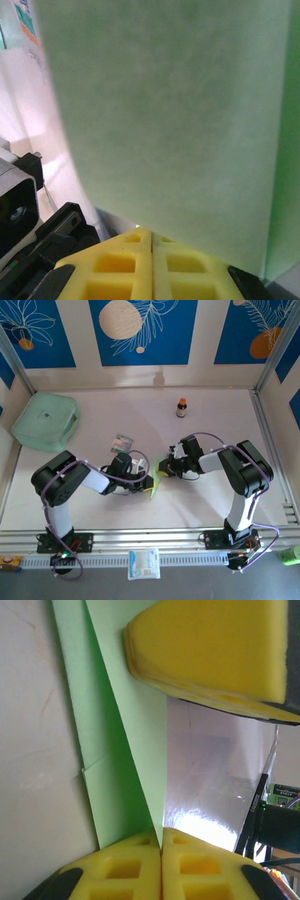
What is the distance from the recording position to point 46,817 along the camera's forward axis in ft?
0.200

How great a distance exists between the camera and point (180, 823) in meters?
0.135

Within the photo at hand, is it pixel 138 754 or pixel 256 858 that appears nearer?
pixel 138 754

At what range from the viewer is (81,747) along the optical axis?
6.6 centimetres

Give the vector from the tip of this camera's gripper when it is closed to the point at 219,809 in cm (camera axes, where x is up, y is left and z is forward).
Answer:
(-1.6, -5.5, 11.4)

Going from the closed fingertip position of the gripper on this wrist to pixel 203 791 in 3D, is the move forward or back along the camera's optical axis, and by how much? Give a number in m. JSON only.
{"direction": "forward", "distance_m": 0.068}

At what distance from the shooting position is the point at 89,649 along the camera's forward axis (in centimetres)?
6.1

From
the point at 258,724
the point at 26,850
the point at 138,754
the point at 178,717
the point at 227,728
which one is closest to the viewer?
the point at 26,850

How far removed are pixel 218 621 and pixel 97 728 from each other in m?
0.040

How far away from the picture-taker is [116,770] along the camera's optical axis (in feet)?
0.248

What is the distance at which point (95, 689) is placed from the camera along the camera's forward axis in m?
0.065

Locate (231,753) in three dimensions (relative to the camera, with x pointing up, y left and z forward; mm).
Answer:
(-3, -71, 213)

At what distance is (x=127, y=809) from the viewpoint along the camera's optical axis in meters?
0.082

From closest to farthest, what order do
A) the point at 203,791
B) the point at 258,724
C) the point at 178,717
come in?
1. the point at 178,717
2. the point at 203,791
3. the point at 258,724

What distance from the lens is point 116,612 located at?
6.6 centimetres

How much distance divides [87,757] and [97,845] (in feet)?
0.100

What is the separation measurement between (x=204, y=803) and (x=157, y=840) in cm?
9.6

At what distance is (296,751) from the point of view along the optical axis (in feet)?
1.985

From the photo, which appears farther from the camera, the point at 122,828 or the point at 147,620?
the point at 122,828

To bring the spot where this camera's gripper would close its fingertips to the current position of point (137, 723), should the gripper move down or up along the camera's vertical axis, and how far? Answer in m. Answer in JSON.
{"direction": "up", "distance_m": 0.043}

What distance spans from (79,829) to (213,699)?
2.15 inches

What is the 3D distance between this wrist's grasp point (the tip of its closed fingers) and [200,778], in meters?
0.070

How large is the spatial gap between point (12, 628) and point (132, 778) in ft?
0.168

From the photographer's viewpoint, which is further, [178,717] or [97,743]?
[178,717]

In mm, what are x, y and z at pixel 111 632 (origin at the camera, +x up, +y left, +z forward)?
(31, 10, 65)

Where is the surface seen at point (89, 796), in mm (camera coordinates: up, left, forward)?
(-13, 17, 71)
